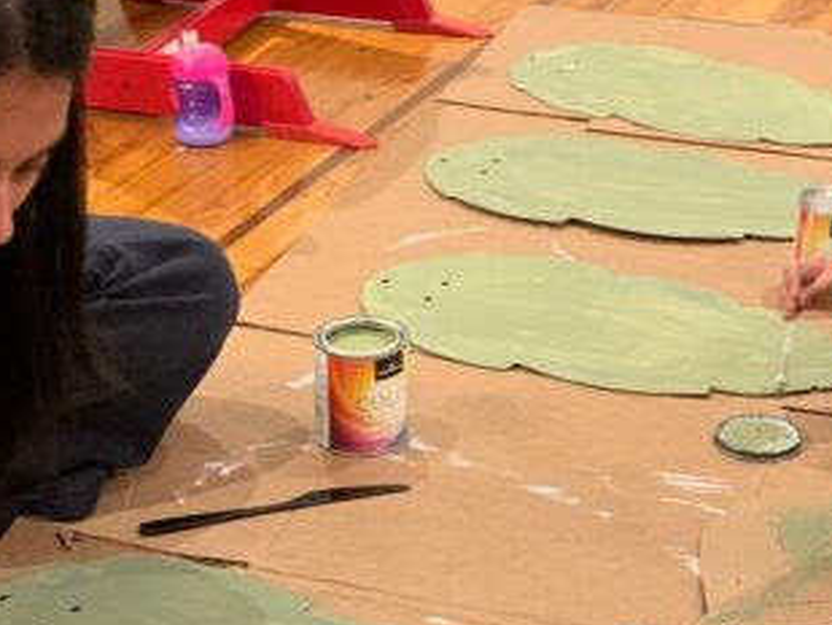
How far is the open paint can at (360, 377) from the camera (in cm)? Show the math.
Endpoints: (359, 314), (358, 457)
Physical size ≈ 12.9 cm
Size in pixels = √((359 − 358)² + (457 − 314)²) = 143 px
Focal length ≈ 1990 px
Distance = focal length × physical size / size in pixels = 1990 × 12.9 / 143 = 179.5 cm
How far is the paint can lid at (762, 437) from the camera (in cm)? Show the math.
Endpoints: (712, 440), (802, 436)
Physical size ≈ 8.3 cm
Size in pixels = √((802 − 712)² + (440 − 436)²) = 90 px
Distance = focal length × physical size / size in pixels = 1990 × 8.3 / 90 = 183.5 cm
